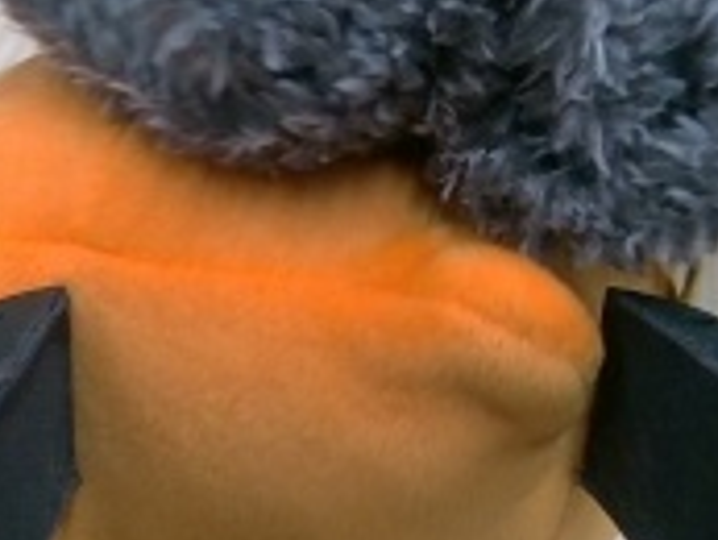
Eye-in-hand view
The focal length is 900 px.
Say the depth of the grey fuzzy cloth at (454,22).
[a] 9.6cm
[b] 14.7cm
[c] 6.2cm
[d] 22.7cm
[a] 9.6cm
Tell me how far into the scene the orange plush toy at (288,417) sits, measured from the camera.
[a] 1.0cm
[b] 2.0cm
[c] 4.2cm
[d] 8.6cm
[d] 8.6cm
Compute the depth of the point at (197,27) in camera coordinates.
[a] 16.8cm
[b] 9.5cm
[b] 9.5cm
